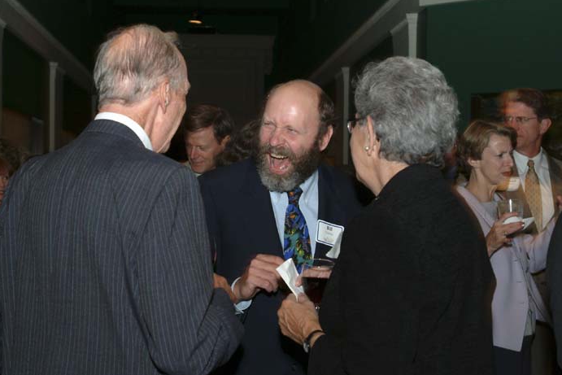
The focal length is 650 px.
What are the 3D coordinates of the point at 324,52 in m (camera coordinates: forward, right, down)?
(12.04, 0.80, -2.51)

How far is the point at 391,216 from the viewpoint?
1472 millimetres

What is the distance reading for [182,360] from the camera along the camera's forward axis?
147 centimetres

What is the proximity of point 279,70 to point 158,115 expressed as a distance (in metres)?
15.7

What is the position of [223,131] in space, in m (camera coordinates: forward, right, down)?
(4.00, -0.36, -0.35)

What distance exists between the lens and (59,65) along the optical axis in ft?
36.4

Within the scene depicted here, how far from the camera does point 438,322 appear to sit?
1.49 meters

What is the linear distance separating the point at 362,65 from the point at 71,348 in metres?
8.29

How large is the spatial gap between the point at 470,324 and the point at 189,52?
13266mm

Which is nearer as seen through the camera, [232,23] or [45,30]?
[45,30]

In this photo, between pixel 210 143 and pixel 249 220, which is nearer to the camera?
pixel 249 220

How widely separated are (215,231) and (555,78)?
13.6 ft

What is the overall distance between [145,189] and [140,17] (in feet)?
54.9

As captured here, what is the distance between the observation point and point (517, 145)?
4567 millimetres

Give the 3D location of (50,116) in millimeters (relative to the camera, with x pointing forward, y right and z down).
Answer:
(10434, -3718, -1139)

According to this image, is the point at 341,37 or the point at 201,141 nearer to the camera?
the point at 201,141

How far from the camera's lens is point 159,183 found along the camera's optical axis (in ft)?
4.78

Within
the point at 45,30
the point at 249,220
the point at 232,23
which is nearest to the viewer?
the point at 249,220

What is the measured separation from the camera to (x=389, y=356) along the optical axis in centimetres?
141

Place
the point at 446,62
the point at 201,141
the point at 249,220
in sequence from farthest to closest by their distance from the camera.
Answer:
1. the point at 446,62
2. the point at 201,141
3. the point at 249,220

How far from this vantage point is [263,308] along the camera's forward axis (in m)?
2.45

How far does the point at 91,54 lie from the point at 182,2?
304 centimetres

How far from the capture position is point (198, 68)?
14331 millimetres
